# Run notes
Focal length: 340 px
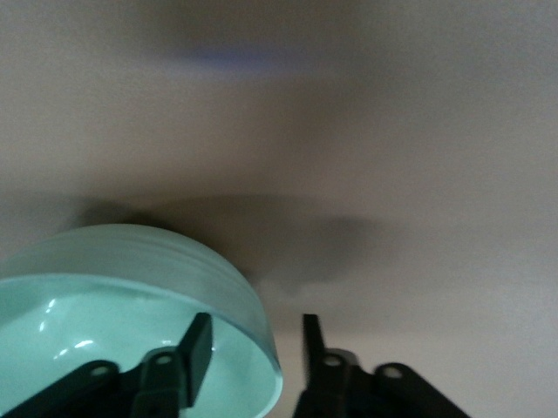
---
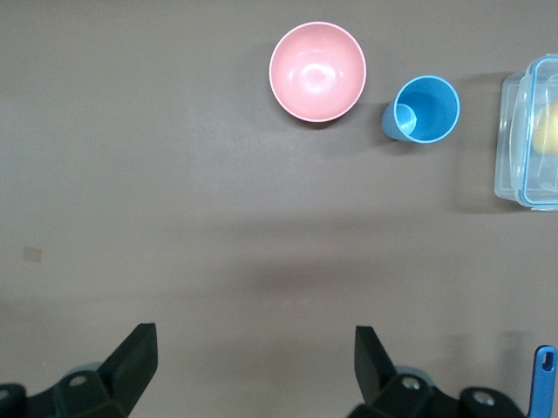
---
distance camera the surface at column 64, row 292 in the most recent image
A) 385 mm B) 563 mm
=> B
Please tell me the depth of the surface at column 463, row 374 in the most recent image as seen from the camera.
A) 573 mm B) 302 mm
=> A
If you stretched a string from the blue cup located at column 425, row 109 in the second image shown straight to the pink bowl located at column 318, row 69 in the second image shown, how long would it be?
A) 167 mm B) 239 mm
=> A
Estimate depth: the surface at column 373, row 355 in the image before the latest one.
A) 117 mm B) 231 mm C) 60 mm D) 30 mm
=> B
